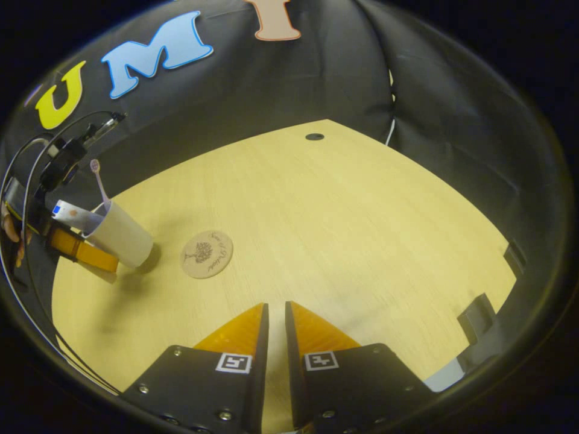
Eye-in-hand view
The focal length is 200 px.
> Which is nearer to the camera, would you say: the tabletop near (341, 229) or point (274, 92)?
That's the tabletop near (341, 229).
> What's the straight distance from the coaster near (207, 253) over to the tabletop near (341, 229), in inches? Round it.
My estimate is 8 inches.
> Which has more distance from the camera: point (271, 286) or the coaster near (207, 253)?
Looks like the coaster near (207, 253).
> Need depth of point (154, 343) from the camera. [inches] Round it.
It's roughly 7 inches from the lens.
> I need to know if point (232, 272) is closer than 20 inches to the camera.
yes
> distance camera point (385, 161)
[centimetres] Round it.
About 39 centimetres.
